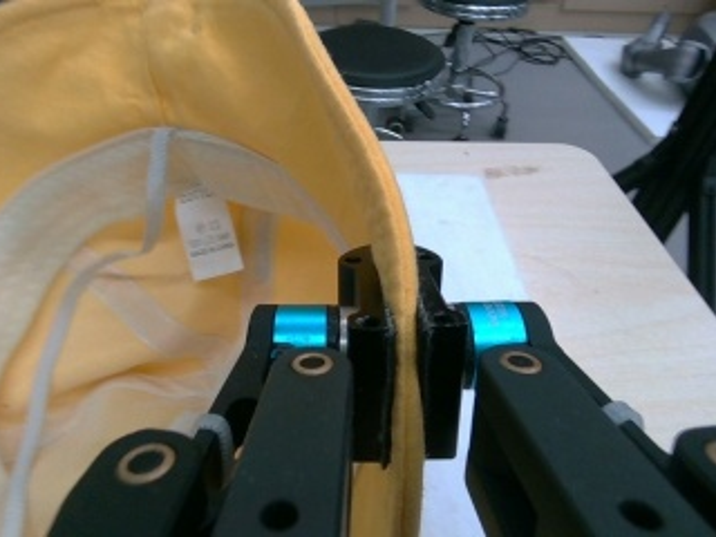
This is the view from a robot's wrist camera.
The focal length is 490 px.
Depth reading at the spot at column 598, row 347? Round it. 26 cm
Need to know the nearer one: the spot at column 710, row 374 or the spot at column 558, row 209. the spot at column 710, row 374
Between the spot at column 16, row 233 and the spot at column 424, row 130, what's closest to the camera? the spot at column 16, row 233
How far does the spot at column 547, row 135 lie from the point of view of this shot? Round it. 171 cm
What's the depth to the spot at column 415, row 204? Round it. 30 cm
